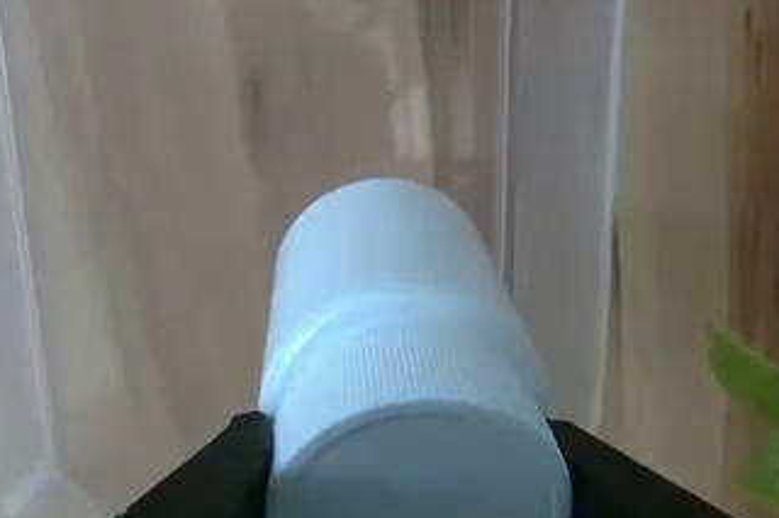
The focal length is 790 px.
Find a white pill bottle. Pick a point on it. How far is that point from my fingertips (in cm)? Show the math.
Where the fingertips would meet: at (419, 463), depth ~ 11.0 cm
White pill bottle: at (390, 331), depth ~ 9.5 cm
Ahead = object depth - fingertip depth = 9.5 - 11.0 = -1.5 cm
Right of the fingertips ~ -0.5 cm
Down from the fingertips ~ -1.8 cm
Distance = sqrt(ahead**2 + right**2 + down**2) = sqrt((-1.5)**2 + (-0.5)**2 + (-1.8)**2) = 2.4 cm
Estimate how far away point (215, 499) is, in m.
0.08
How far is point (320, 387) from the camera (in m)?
0.09
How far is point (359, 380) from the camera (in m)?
0.09
